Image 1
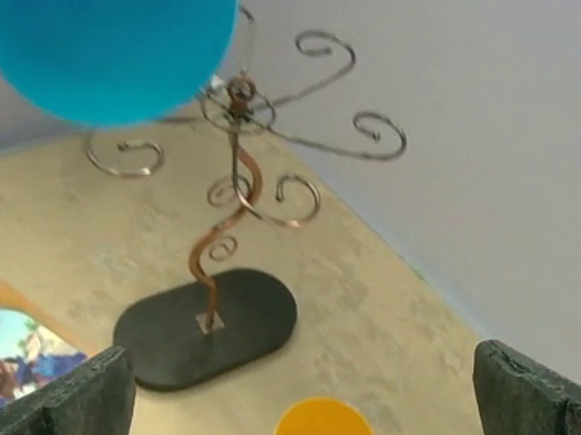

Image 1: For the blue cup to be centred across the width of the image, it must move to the right.
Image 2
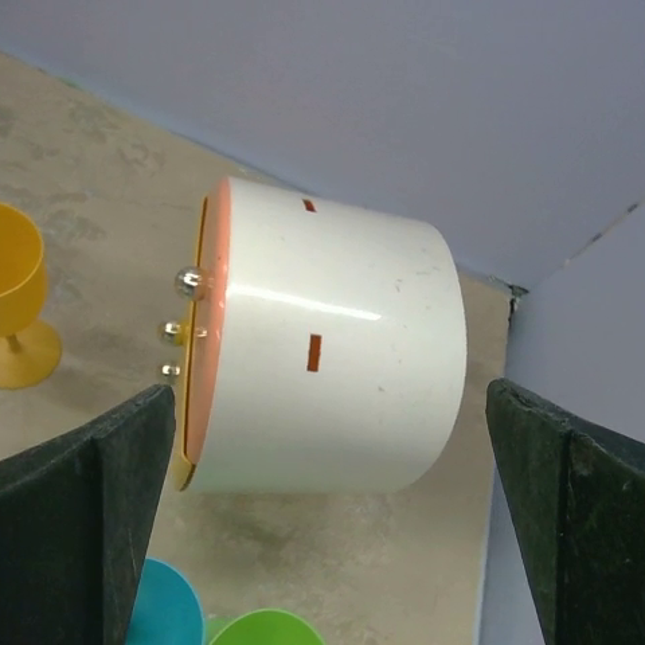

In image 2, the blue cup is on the left.
